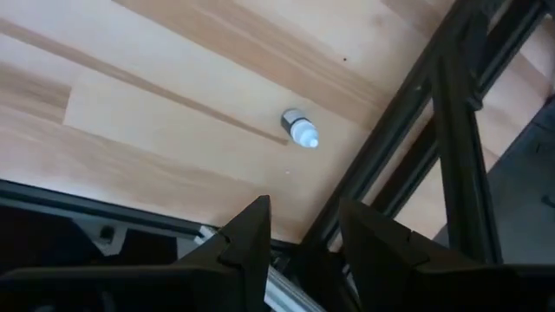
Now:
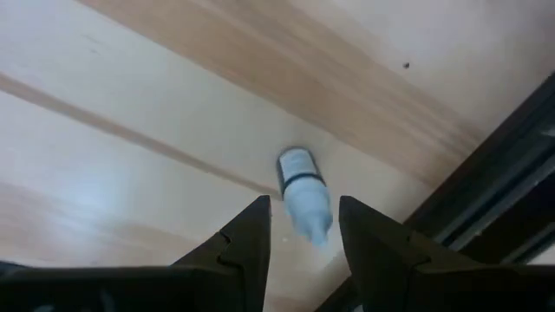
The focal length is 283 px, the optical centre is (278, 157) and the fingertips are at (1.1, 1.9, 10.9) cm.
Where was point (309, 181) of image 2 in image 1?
[305, 119]
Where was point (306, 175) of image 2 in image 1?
[301, 118]
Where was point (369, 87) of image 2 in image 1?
[327, 72]
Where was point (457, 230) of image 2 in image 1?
[382, 153]
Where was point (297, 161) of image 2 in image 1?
[294, 114]
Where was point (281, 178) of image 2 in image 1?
[287, 124]
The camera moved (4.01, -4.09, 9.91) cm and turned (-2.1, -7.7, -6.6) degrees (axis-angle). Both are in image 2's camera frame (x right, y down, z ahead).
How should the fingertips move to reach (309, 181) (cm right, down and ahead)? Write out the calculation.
In image 1: (305, 119)
Lens distortion: small
With the camera's turn undone = (305, 119) rotated by (2.1, 7.7, 6.6) degrees = (349, 113)
Parallax in y = 113 - 181 = -68 px
Pixels from centre = 113 - 157 = -44 px
Depth = (focal length × move down - pixels from centre × move ahead) / parallax = (283 × (-4.09) - (-44) × 9.91) / (-68) = (-1157.47 - (-436.04)) / (-68) = -721.43 / (-68) = 10.6 cm
Right of the camera = (x - centre x) × depth / focal length = (309 - 278) × 10.6 / 283 = 1.2 cm
Down from the camera = (y - centre y) × depth / focal length = (181 - 157) × 10.6 / 283 = 0.9 cm
Offset = (right, down, depth) - fingertips = (1.2, 0.9, 10.6) - (1.1, 1.9, 10.9) = (0.1, -1.0, -0.3) cm
Between the fingers? yes
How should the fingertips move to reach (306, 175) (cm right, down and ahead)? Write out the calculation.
In image 1: (301, 118)
Lens distortion: small
With the camera's turn undone = (301, 118) rotated by (2.1, 7.7, 6.6) degrees = (345, 112)
Parallax in y = 112 - 175 = -63 px
Pixels from centre = 112 - 157 = -45 px
Depth = (focal length × move down - pixels from centre × move ahead) / parallax = (283 × (-4.09) - (-45) × 9.91) / (-63) = (-1157.47 - (-445.95)) / (-63) = -711.52 / (-63) = 11.3 cm
Right of the camera = (x - centre x) × depth / focal length = (306 - 278) × 11.3 / 283 = 1.1 cm
Down from the camera = (y - centre y) × depth / focal length = (175 - 157) × 11.3 / 283 = 0.7 cm
Offset = (right, down, depth) - fingertips = (1.1, 0.7, 11.3) - (1.1, 1.9, 10.9) = (0.0, -1.2, 0.4) cm
Between the fingers? maybe
